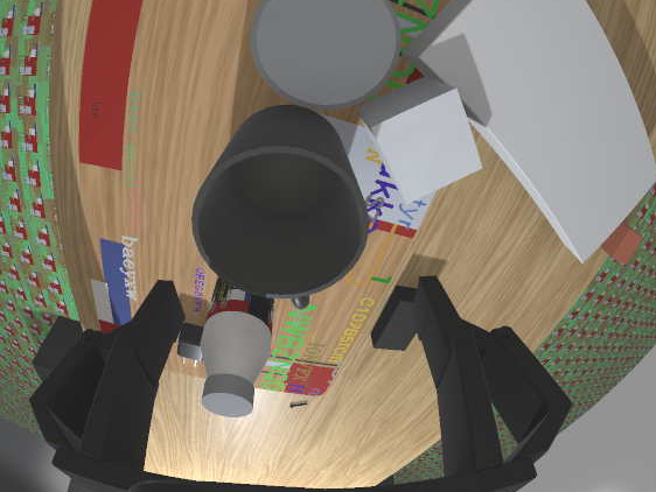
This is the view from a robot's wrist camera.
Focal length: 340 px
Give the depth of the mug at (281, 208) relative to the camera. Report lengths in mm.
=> That's 250 millimetres.
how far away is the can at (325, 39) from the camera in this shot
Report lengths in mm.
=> Maybe 158 millimetres.
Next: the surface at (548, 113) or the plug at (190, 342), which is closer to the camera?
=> The surface at (548, 113) is closest.
